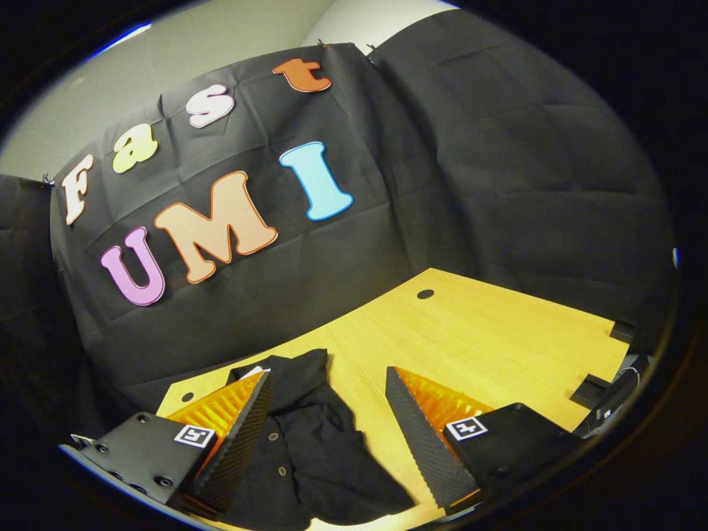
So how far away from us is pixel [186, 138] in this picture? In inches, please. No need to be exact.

Maybe 23 inches.

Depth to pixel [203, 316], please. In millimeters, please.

Maybe 696 millimeters.

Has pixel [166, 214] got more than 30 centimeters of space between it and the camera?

yep

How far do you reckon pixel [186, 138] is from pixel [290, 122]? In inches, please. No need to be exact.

The distance is about 15 inches.

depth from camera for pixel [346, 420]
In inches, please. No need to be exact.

Roughly 13 inches.

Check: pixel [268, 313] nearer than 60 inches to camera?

yep

